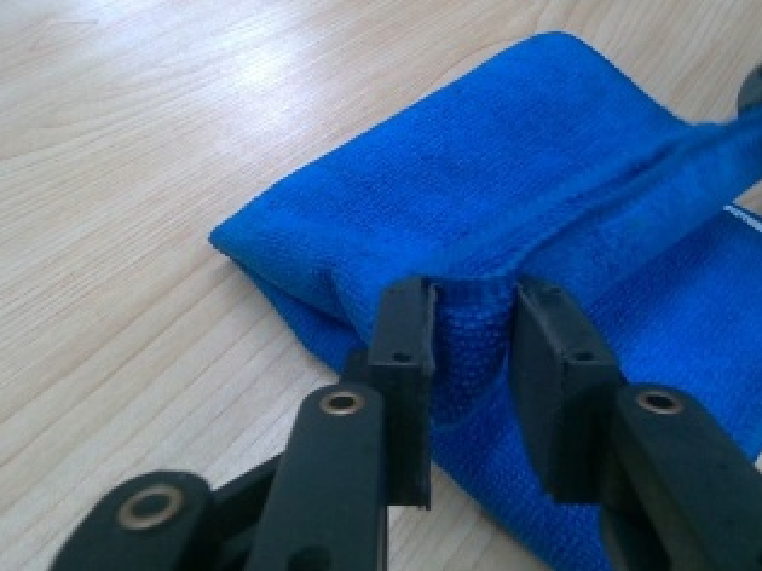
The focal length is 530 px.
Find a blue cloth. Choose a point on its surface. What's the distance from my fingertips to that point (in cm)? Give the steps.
Where the fingertips would meet: at (461, 325), depth ≈ 11.4 cm
Blue cloth: at (535, 175), depth ≈ 18.0 cm
Ahead = object depth - fingertip depth = 18.0 - 11.4 = 6.6 cm
Right of the fingertips ≈ 3.1 cm
Down from the fingertips ≈ -4.7 cm
Total distance = √(ahead² + right² + down²) = √(6.6² + 3.1² + (-4.7)²) = 8.7 cm
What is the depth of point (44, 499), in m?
0.135
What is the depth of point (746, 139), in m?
0.142
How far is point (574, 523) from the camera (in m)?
0.108
